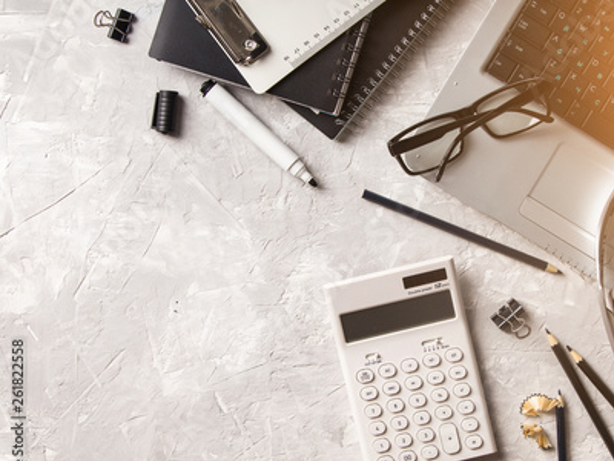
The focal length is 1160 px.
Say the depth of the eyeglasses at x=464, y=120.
35.2 inches.
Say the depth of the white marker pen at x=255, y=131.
36.7 inches.
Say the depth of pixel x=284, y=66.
36.2 inches.
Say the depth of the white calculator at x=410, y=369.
36.1 inches.
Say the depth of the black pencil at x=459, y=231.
36.7 inches.
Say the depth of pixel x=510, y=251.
36.5 inches.
